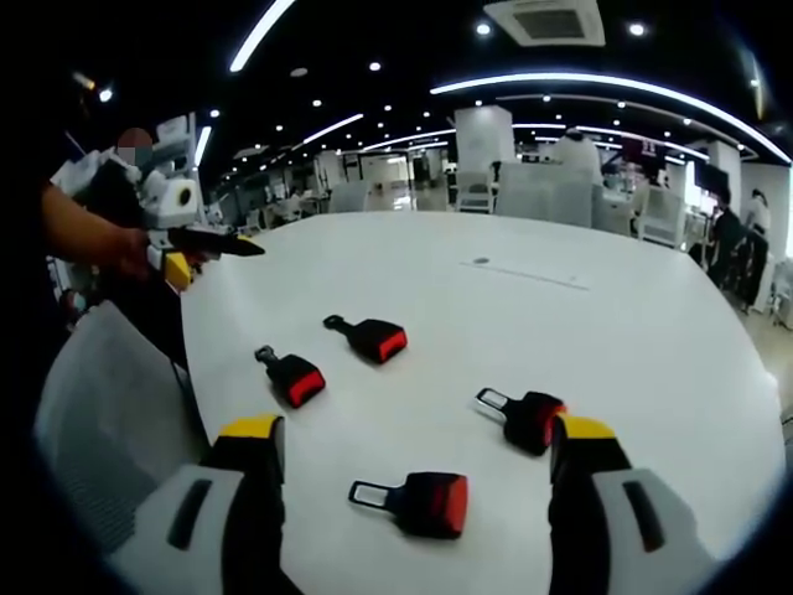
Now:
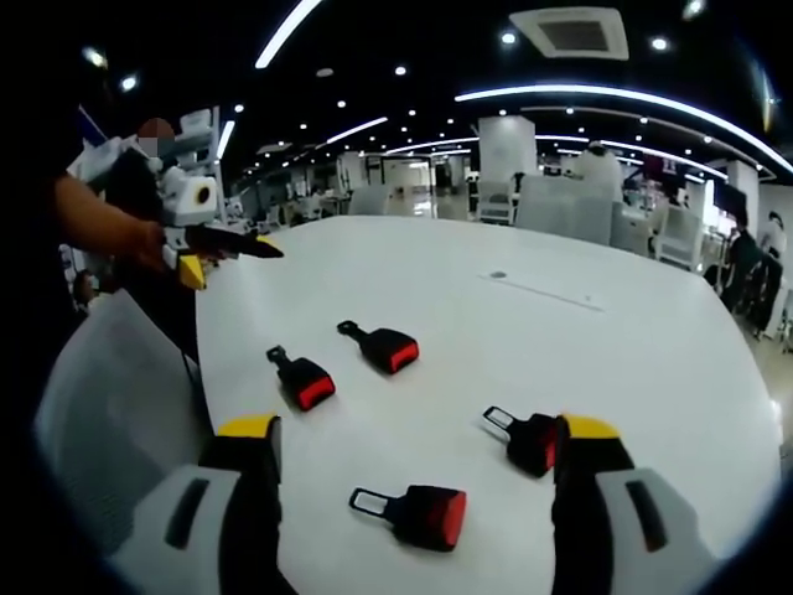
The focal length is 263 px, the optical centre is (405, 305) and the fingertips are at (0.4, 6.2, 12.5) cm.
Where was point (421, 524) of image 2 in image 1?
[424, 513]
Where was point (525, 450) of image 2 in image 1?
[522, 430]
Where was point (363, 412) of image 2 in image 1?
[355, 403]
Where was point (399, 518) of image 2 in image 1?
[401, 509]
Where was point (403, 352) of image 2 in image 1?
[391, 341]
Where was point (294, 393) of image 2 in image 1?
[284, 391]
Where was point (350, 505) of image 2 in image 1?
[349, 499]
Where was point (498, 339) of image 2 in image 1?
[485, 322]
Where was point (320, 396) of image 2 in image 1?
[310, 391]
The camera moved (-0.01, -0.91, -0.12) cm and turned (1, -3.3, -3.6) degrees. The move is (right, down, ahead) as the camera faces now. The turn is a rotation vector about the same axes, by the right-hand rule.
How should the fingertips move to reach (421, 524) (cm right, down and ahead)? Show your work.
Match in image 1: (424, 513)
Lens distortion: too large to triangulate
Estimated depth ≈ 13.3 cm
Right of the camera ≈ 1.1 cm
Down from the camera ≈ 15.0 cm
From the fingertips = (right, down, depth) − fingertips = (1.1, 15.0, 13.3) − (0.4, 6.2, 12.5) = (0.7, 8.8, 0.8) cm
Between the fingers? no
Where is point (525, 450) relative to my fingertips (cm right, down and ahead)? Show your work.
Match in image 1: (522, 430)
Lens distortion: too large to triangulate
Estimated depth ≈ 17.6 cm
Right of the camera ≈ 9.9 cm
Down from the camera ≈ 12.0 cm
From the fingertips = (right, down, depth) − fingertips = (9.9, 12.0, 17.6) − (0.4, 6.2, 12.5) = (9.5, 5.8, 5.1) cm
Between the fingers? no
